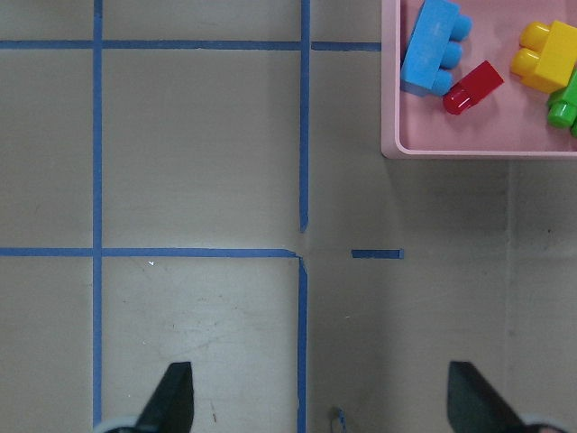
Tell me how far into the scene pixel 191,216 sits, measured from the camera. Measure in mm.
Somewhere near 484mm.
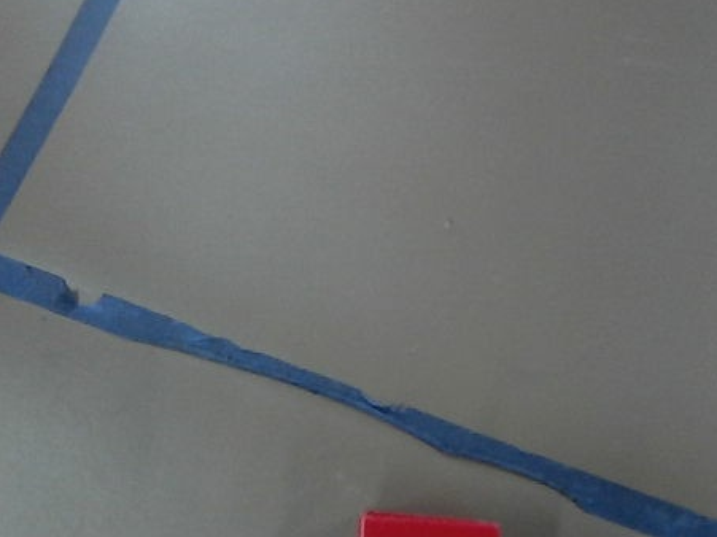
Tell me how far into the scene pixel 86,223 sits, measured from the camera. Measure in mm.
Somewhere near 215mm.
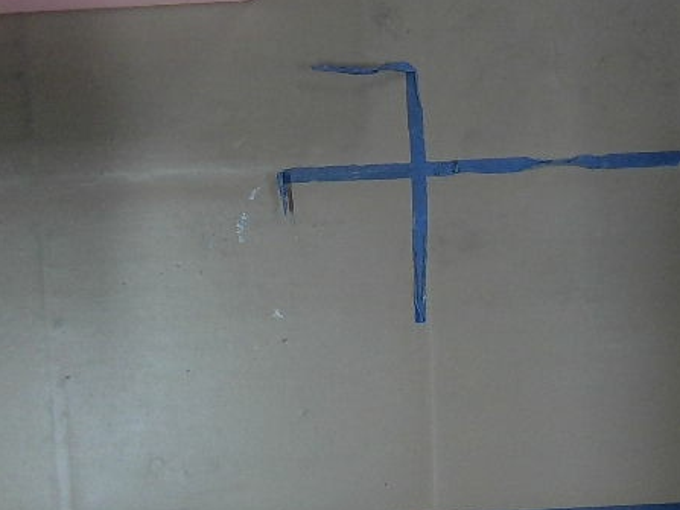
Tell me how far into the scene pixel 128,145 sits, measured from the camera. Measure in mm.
Somewhere near 474mm.
